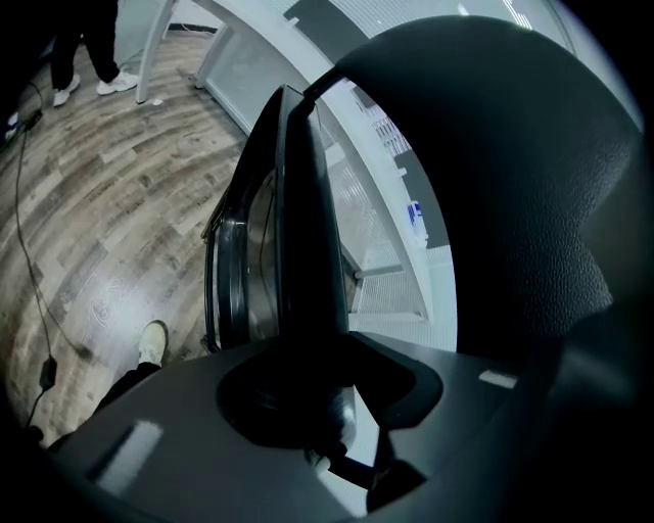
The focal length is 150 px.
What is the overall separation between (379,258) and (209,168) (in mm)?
1574

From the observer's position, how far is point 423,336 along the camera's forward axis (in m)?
0.95

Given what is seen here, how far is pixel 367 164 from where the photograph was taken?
0.38 meters

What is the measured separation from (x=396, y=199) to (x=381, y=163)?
0.14 m

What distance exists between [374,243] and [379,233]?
138 millimetres

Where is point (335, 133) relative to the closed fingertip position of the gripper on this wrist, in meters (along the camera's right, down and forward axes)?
(0.022, -0.398, 0.240)

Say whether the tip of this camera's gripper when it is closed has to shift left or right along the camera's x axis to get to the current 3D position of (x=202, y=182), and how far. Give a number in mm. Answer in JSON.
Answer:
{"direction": "left", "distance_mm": 676}

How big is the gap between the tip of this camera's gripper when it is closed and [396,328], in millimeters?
1272

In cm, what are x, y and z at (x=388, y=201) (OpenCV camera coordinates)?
(20.2, -18.3, 44.9)

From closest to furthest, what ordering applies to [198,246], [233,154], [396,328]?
[198,246] → [233,154] → [396,328]

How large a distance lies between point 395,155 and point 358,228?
0.68 meters

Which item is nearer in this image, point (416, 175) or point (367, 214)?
point (416, 175)

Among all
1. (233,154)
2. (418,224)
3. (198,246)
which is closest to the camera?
(198,246)

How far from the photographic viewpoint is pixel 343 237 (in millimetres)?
1470

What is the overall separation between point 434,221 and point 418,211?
39.5cm

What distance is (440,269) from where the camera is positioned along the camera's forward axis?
47.80 inches

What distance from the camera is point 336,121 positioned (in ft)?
1.05

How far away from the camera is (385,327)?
118.3 cm

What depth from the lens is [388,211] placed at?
47.9 centimetres

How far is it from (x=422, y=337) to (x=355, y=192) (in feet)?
3.92

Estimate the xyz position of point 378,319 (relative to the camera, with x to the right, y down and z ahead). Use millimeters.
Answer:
(438, 489, 1169)

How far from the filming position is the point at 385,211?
0.49 m

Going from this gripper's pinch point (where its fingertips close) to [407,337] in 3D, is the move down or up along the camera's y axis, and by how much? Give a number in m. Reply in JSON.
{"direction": "down", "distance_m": 0.545}

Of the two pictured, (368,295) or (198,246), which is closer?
(198,246)

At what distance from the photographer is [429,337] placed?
916 mm

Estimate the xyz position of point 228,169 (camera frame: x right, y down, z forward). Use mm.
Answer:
(-600, -565, 785)

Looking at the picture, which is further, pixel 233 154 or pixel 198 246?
pixel 233 154
